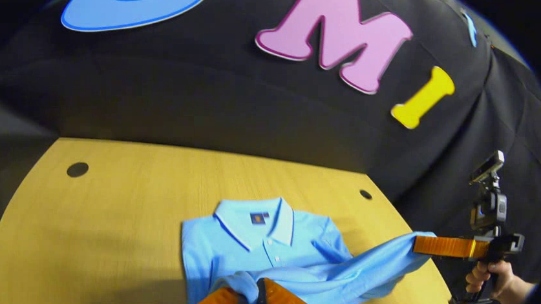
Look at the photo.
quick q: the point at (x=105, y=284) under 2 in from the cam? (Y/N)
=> N.
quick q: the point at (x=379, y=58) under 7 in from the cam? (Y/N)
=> N.
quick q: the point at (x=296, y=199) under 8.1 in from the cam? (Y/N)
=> N.
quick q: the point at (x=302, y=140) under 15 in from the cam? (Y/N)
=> N.
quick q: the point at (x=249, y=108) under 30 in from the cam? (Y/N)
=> Y.
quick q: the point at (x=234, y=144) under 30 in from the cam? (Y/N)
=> Y.
